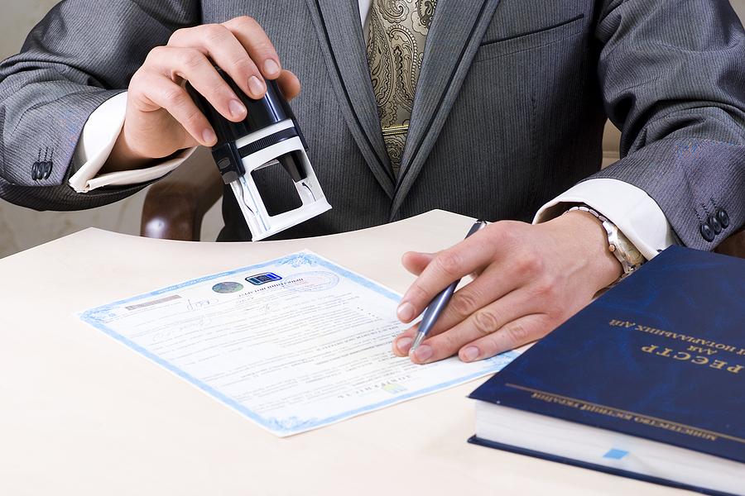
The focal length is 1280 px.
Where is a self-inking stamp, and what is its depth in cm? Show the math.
Position in the image: (259, 153)
Edges: (218, 69), (294, 224)
Span in pixels = sqrt((294 - 218)^2 + (224 - 69)^2) = 173 px
Actual span ≈ 12.6 cm
Distance = focal length * actual span / span in pixels = 1280 * 12.6 / 173 = 93.2 cm
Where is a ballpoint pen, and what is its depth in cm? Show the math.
Position in the image: (440, 300)
Edges: (410, 353), (483, 221)
Span in pixels = sqrt((483 - 410)^2 + (353 - 221)^2) = 151 px
Actual span ≈ 10.0 cm
Distance = focal length * actual span / span in pixels = 1280 * 10.0 / 151 = 84.8 cm
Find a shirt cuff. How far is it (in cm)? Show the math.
Position in the image: (619, 212)
Edges: (563, 193), (674, 233)
Span in pixels = sqrt((674 - 563)^2 + (233 - 193)^2) = 118 px
Actual span ≈ 9.0 cm
Distance = focal length * actual span / span in pixels = 1280 * 9.0 / 118 = 97.6 cm
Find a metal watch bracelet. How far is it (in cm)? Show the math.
Position in the image: (617, 243)
Edges: (585, 205), (637, 268)
Span in pixels = sqrt((637 - 585)^2 + (268 - 205)^2) = 82 px
Actual span ≈ 6.1 cm
Distance = focal length * actual span / span in pixels = 1280 * 6.1 / 82 = 95.2 cm
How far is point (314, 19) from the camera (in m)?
1.25
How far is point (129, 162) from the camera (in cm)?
112.9
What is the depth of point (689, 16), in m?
1.20
